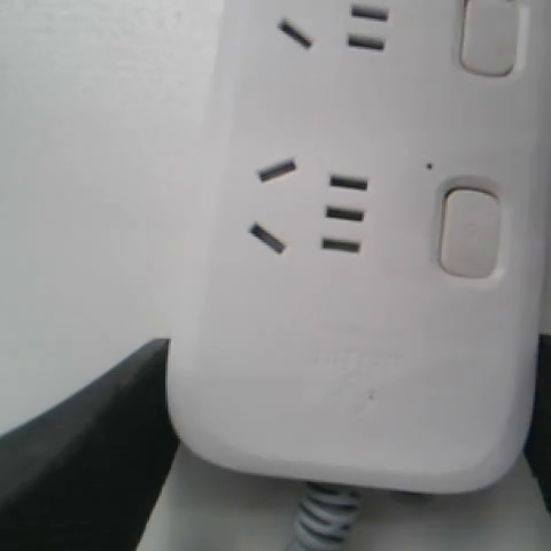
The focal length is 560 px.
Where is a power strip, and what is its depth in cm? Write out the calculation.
Location: (355, 343)
Edges: (205, 223), (543, 250)
Size in the image = √((543 - 205)² + (250 - 223)²) = 339 px
Actual size ≈ 6.4 cm
Depth = focal length × actual size / size in the image = 560 × 6.4 / 339 = 10.6 cm
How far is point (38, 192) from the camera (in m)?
0.14
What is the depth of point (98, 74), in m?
0.14
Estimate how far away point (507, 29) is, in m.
0.11
